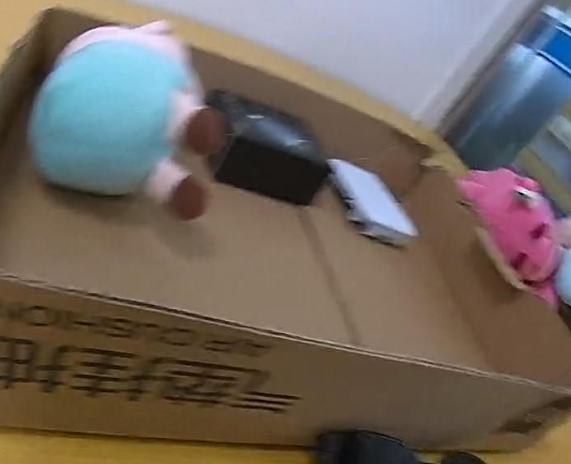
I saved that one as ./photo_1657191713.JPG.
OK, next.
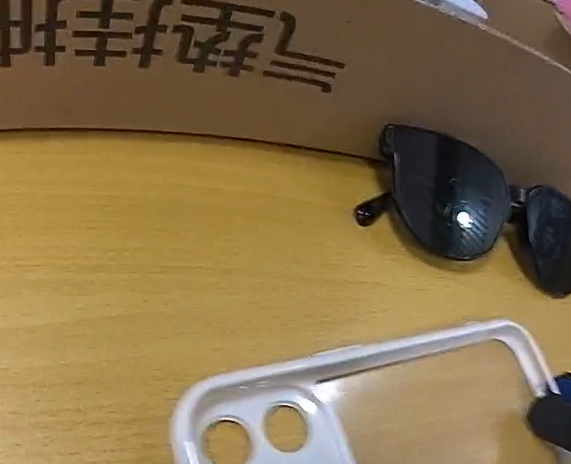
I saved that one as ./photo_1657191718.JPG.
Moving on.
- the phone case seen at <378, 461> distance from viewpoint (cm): 14
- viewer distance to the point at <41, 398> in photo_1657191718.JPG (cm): 12
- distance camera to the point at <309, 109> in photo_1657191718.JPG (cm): 19
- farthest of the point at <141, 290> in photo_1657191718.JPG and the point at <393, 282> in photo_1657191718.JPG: point at <393, 282> in photo_1657191718.JPG
